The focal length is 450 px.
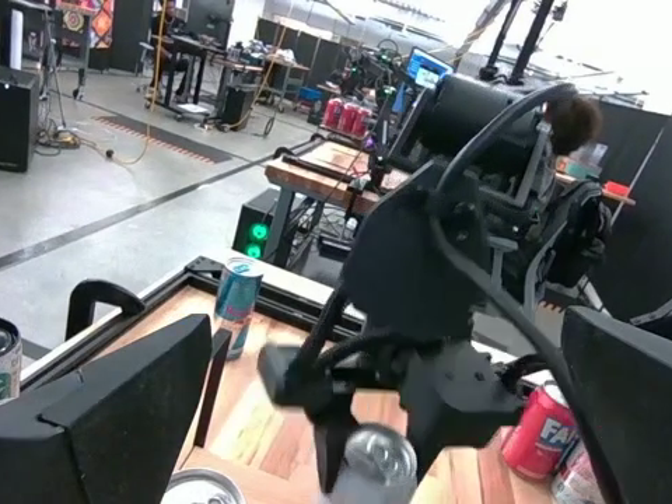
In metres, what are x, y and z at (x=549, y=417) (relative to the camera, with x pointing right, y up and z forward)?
(0.261, -0.203, 0.549)

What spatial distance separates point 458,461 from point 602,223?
200.2 centimetres

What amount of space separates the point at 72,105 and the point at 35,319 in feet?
13.487

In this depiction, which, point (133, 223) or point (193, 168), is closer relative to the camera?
point (133, 223)

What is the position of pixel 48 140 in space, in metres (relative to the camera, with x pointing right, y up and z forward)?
(-2.508, 0.970, 3.924)

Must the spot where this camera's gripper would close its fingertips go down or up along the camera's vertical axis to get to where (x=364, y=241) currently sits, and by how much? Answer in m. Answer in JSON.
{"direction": "up", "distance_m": 0.025}

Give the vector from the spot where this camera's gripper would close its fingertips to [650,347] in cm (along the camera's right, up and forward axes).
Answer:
(4.6, 0.3, -3.0)

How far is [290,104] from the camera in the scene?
587.1 cm

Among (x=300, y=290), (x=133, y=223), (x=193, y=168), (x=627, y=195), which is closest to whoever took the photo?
(x=300, y=290)

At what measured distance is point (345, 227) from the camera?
3060 millimetres

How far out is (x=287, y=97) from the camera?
5.879 meters

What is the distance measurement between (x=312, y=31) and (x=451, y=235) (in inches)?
232.40

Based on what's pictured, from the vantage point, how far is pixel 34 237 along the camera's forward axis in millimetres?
2509

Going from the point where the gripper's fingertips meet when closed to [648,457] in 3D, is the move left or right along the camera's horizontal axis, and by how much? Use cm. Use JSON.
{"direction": "right", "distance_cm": 4.4}

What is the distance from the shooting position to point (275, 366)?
269 millimetres

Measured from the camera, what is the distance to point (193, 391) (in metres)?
0.095

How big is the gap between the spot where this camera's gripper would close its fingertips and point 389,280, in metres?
0.106

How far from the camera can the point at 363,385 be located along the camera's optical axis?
0.290 metres

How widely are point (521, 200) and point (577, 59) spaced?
5.190 meters

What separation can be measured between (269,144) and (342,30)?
5.318 ft

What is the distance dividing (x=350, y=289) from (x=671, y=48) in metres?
5.337

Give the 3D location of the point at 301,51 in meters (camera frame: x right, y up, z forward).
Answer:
(-0.425, 2.479, 5.601)

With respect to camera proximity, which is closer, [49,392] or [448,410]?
[49,392]

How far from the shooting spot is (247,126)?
6252mm

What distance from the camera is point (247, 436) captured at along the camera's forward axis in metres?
0.518

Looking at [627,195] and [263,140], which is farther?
[263,140]

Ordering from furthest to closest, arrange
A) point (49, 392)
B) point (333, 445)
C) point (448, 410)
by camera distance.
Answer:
point (333, 445) > point (448, 410) > point (49, 392)
